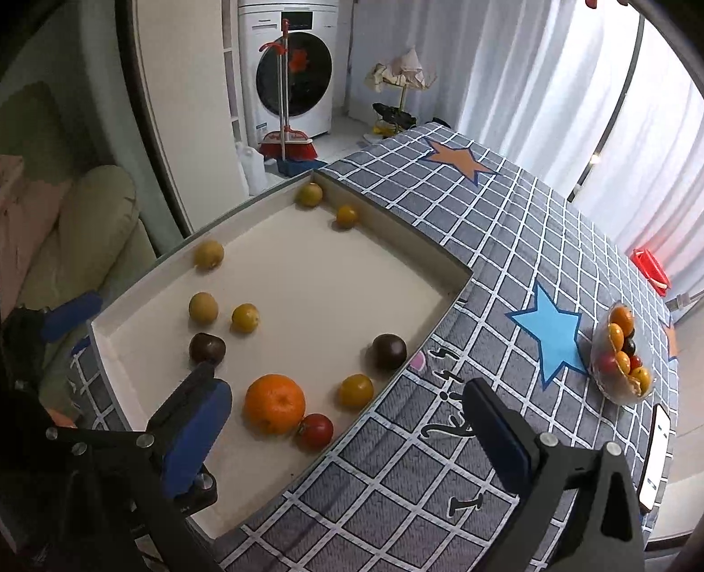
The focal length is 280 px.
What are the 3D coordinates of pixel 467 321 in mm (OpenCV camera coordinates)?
(107, 32, 238)

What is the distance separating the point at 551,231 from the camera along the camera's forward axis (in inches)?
13.89

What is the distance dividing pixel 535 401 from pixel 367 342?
0.556 feet

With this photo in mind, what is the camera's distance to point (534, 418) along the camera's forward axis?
18.5 cm

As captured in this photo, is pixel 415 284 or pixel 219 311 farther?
pixel 415 284

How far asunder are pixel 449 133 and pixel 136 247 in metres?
0.729

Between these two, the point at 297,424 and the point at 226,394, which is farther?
the point at 297,424

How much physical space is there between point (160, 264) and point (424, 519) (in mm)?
298

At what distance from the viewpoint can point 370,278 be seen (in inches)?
9.97

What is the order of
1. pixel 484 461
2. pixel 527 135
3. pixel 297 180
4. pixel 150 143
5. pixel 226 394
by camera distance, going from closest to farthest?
1. pixel 226 394
2. pixel 484 461
3. pixel 297 180
4. pixel 150 143
5. pixel 527 135

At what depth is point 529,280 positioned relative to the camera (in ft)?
0.921

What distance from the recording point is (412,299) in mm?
245

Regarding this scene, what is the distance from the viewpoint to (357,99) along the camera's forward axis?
1.643m

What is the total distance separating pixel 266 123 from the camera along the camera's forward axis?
115.7 cm

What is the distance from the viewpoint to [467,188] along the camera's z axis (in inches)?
14.80

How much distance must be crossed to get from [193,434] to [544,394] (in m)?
0.274

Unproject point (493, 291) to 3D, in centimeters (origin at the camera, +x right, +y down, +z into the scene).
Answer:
(14.8, 0.4, 26.3)

